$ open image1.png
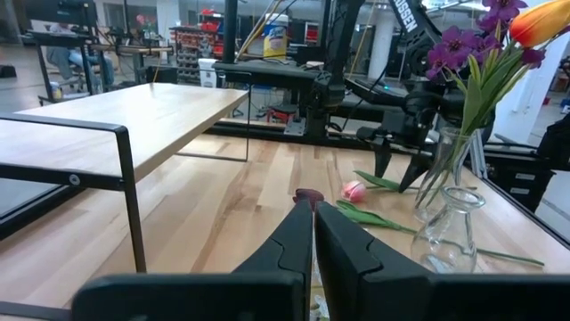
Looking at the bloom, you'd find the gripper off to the left in this shot.
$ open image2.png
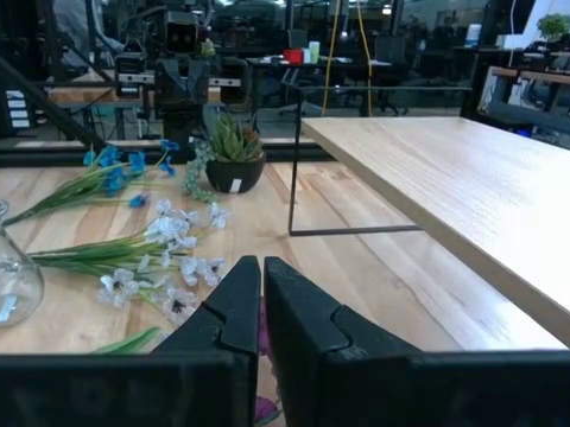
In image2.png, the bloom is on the left.
